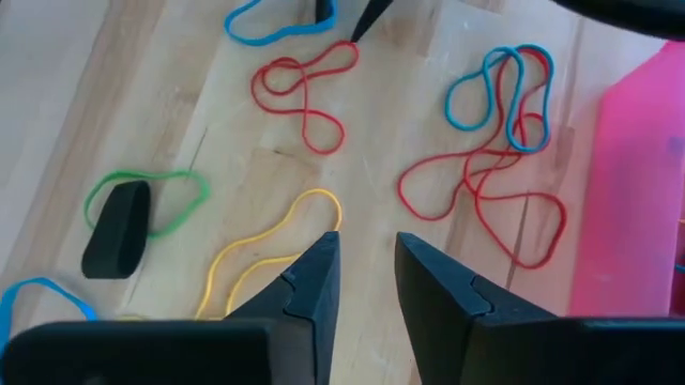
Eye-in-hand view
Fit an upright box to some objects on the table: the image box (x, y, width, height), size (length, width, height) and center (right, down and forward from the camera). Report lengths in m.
black plastic part: [81, 181, 70, 98], [0.052, 0.023, 0.027], [-0.124, 0.020, 0.195] m

